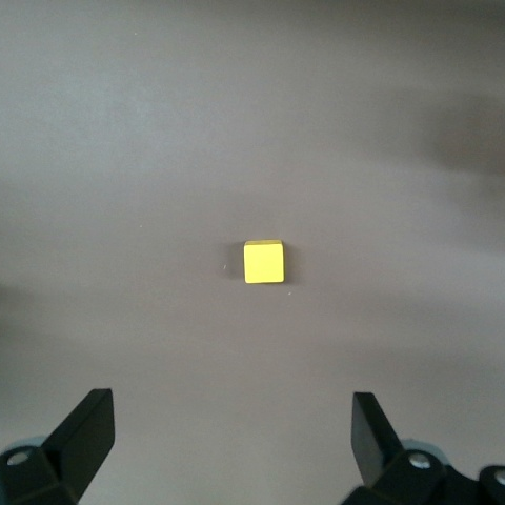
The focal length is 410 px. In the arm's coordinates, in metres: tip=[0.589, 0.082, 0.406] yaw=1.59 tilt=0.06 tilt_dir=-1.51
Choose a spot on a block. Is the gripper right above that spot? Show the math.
Block: pixel (264, 262)
Going straight down, the gripper lands at: (269, 267)
Offset right in the image ≈ -0.006 m
Offset up in the image ≈ 0.006 m
Image right, in the arm's axes = (cos(yaw), sin(yaw)) = (cos(1.59), sin(1.59)) = (-0.019, 1.000)
Image up, in the arm's axes = (-sin(yaw), cos(yaw)) = (-1.000, -0.019)
Move = offset right * image right + offset up * image up = -0.006 * (-0.019, 1.000) + 0.006 * (-1.000, -0.019) = (-0.006, -0.006) m
Target = tip + move = (0.589, 0.082) + (-0.006, -0.006) = (0.583, 0.076) m
Length of the move = sqrt((-0.006)^2 + (-0.006)^2) = 0.008 m
Lined up (within 0.02 m)? 0.008 < 0.02, so yes
